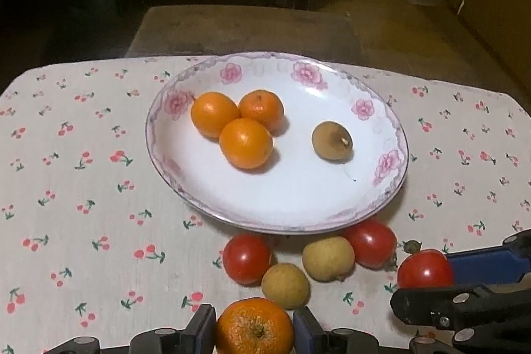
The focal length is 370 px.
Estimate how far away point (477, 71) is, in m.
0.868
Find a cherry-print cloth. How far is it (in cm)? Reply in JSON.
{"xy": [34, 212], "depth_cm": 23.1}
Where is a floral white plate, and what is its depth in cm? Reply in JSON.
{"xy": [362, 202], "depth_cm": 23.1}
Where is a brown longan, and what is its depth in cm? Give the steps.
Pixel: (332, 140)
Edges: (332, 121), (332, 163)
Size in the image = 163 − 121 = 42 px
True size ≈ 3.0 cm
Depth = focal length × true size / size in the image = 370 × 3.0 / 42 = 26.4 cm
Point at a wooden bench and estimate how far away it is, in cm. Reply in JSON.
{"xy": [243, 30], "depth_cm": 40.2}
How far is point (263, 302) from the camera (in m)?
0.152
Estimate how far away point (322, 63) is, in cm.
29.8
